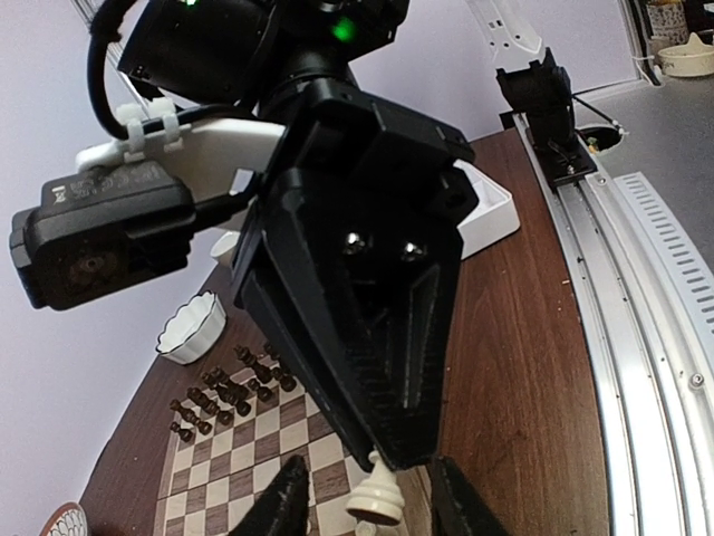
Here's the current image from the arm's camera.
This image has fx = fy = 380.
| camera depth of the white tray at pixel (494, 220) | 0.388 metres |
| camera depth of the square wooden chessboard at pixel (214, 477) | 0.308 metres |
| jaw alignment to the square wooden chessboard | left 0.150 metres, then down 0.214 metres |
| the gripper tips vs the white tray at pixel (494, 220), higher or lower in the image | lower |
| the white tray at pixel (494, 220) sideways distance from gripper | right 0.133 metres |
